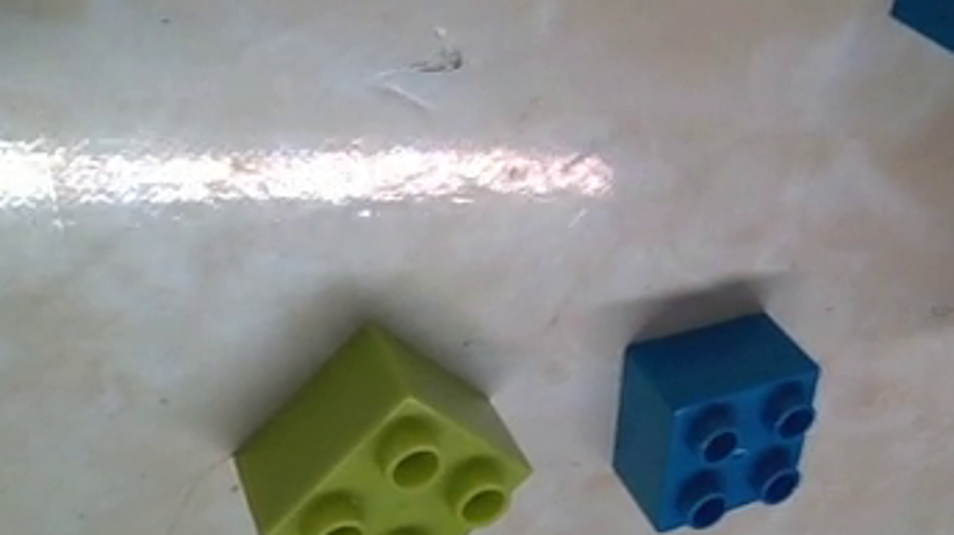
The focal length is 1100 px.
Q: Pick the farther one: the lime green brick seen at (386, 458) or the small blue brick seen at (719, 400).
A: the small blue brick
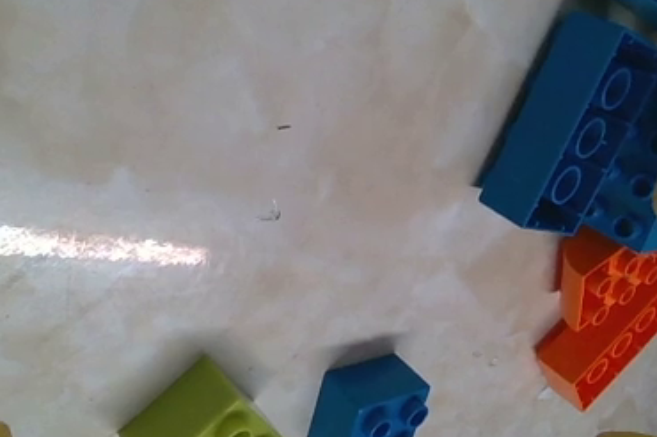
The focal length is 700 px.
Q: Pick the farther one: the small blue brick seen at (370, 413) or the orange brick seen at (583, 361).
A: the orange brick
